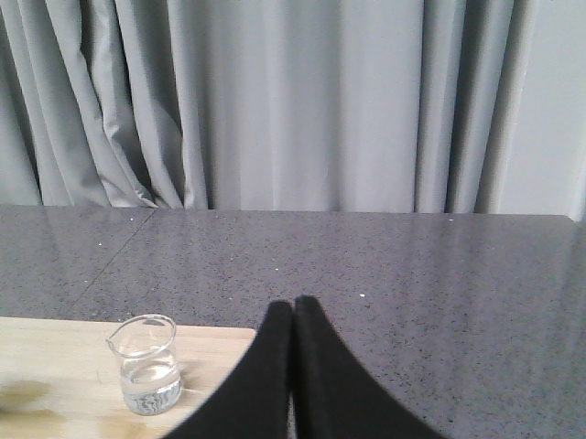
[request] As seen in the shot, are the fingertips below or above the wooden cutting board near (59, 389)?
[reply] above
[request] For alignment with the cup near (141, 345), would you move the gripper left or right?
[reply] left
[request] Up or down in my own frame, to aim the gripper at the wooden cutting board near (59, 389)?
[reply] down
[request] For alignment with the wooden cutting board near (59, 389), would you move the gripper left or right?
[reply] left
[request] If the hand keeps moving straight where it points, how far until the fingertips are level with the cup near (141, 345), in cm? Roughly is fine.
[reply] 20 cm
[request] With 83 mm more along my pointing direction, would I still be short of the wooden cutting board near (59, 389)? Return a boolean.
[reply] true
